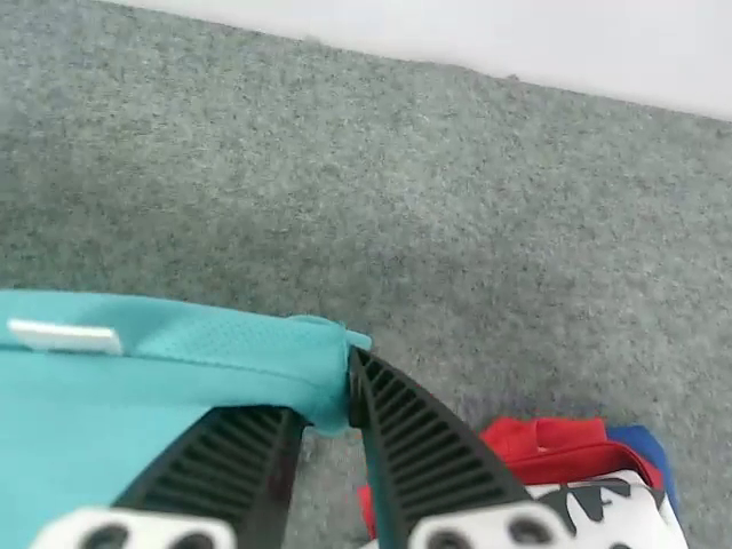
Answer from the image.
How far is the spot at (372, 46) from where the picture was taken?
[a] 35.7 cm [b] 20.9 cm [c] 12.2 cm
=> a
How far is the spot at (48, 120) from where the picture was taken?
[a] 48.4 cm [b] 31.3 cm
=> b
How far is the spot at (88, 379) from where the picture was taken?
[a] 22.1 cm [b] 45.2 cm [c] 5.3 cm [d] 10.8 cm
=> d
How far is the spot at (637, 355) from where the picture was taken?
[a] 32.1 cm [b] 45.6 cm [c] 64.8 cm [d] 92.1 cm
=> a
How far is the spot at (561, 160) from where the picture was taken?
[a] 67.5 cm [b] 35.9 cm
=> b
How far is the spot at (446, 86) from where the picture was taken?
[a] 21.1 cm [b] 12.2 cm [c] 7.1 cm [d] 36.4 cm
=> d
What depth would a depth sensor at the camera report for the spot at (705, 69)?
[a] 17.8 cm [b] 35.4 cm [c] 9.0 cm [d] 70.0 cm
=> b
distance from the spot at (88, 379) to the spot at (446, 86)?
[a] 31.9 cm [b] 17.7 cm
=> a
